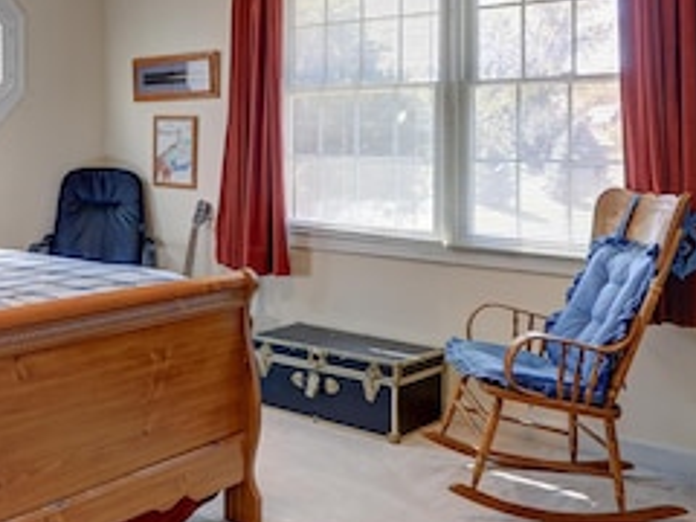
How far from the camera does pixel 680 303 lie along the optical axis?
3.46 m

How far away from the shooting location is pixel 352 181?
440cm

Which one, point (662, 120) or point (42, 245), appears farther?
point (42, 245)

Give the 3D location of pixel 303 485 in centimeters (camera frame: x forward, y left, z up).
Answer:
(328, 18, -78)

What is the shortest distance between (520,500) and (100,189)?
9.26 feet

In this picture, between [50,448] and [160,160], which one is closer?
[50,448]

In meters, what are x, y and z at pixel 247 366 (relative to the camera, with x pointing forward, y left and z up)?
(2.83, 0.32, -0.32)

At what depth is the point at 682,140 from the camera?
3.41 m

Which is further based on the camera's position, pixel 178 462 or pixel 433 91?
pixel 433 91

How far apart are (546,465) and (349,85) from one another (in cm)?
195

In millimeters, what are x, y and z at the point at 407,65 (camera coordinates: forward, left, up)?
(4173, -255, 907)

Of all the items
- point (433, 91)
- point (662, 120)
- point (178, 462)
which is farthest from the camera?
point (433, 91)

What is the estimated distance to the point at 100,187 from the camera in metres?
4.95

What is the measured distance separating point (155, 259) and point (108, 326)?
2.74 meters

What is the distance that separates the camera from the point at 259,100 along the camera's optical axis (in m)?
4.40

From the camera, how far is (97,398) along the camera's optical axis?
91.5 inches

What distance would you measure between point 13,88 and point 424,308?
8.15ft

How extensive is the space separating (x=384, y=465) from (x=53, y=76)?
2.88 metres

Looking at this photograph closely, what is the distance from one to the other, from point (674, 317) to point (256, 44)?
221cm

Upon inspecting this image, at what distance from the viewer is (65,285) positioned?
252 centimetres

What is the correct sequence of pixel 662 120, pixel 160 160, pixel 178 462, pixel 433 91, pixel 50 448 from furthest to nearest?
pixel 160 160
pixel 433 91
pixel 662 120
pixel 178 462
pixel 50 448

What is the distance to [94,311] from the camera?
2.27 m

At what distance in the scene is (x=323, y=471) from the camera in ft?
11.3
